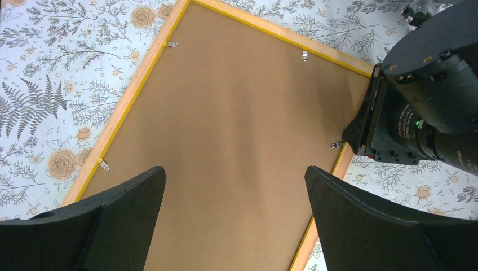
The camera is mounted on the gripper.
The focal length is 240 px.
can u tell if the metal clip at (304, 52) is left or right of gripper That's right.
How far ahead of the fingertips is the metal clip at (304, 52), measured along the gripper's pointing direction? 0.260 m along the approach axis.
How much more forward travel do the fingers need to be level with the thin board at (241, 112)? Something like 0.181 m.
